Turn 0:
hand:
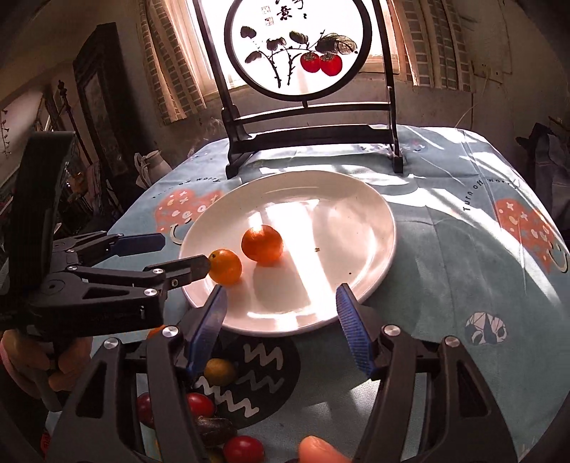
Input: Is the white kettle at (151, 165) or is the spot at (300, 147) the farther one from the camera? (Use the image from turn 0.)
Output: the white kettle at (151, 165)
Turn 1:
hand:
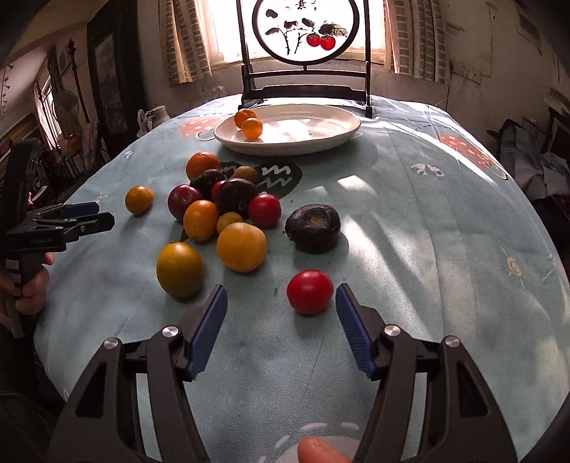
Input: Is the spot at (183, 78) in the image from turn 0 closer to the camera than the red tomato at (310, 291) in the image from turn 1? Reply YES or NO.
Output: NO
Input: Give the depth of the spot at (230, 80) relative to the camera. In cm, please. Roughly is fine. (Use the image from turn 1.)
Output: approx. 107cm
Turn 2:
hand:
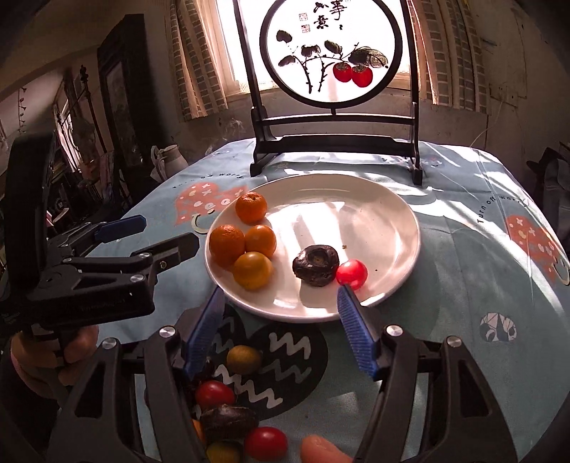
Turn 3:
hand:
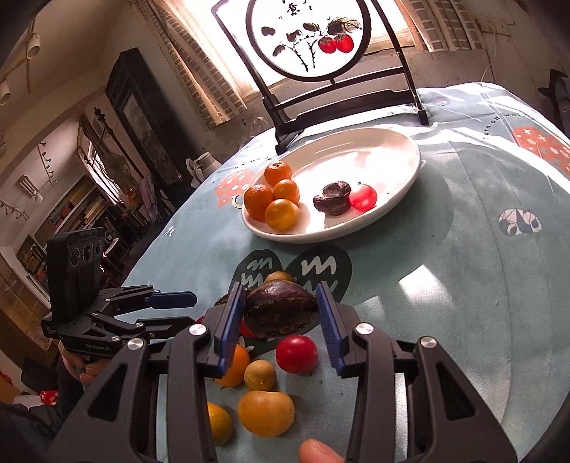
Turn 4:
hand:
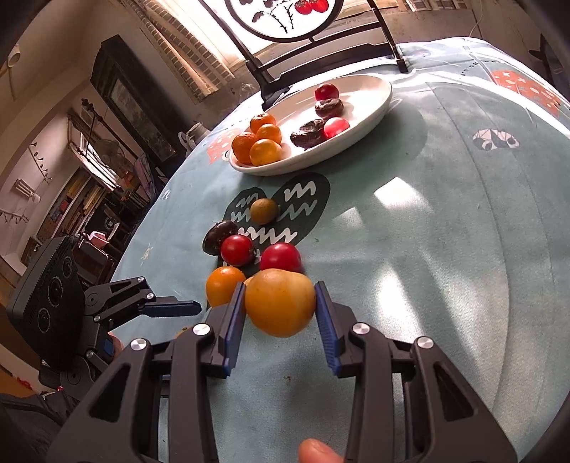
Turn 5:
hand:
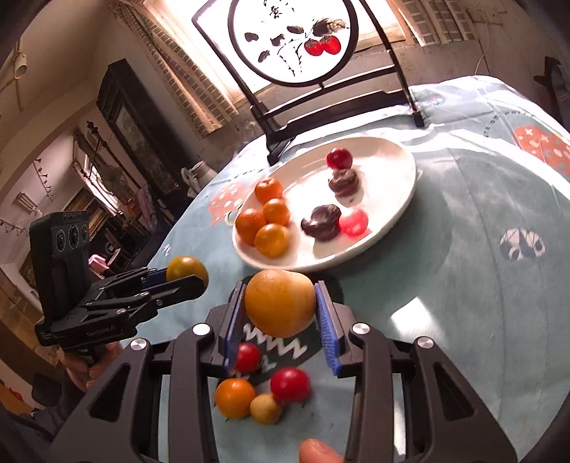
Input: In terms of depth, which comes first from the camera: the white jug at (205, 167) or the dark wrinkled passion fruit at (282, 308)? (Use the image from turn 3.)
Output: the dark wrinkled passion fruit
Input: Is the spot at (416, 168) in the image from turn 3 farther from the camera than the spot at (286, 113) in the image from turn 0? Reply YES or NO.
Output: NO
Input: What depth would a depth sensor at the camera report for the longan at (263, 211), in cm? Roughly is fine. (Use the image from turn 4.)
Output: approx. 21cm
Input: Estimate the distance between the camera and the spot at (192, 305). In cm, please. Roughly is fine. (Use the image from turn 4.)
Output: approx. 17cm
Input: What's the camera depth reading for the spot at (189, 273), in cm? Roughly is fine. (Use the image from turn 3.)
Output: approx. 32cm
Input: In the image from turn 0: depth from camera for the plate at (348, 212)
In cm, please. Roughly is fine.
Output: approx. 28cm
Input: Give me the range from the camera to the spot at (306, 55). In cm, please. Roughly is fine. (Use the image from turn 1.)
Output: approx. 44cm
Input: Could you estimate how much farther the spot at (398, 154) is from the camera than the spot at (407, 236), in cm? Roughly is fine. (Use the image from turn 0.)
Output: approx. 11cm
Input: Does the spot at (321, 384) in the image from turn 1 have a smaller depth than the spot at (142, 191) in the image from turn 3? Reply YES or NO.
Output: YES
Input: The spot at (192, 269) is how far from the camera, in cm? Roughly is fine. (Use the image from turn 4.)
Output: approx. 25cm
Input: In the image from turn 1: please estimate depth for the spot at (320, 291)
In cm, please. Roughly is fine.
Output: approx. 13cm
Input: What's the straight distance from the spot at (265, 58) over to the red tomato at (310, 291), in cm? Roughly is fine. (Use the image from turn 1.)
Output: approx. 130cm
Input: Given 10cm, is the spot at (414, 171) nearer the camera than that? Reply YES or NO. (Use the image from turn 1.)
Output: NO
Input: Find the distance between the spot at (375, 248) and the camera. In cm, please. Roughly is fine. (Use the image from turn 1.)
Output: approx. 17cm
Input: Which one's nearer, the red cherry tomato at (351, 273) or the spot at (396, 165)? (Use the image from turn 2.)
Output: the red cherry tomato at (351, 273)
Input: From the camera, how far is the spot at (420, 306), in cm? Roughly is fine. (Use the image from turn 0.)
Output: approx. 16cm
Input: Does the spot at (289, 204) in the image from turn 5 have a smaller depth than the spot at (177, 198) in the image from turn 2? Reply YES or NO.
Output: YES
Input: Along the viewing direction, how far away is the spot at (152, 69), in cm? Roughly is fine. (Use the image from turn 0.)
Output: approx. 74cm
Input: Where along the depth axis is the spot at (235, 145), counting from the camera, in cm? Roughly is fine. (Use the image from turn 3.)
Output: approx. 141cm
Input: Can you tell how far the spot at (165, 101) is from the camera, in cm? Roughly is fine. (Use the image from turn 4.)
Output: approx. 129cm
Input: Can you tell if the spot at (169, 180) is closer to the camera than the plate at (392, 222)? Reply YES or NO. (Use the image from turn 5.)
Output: NO
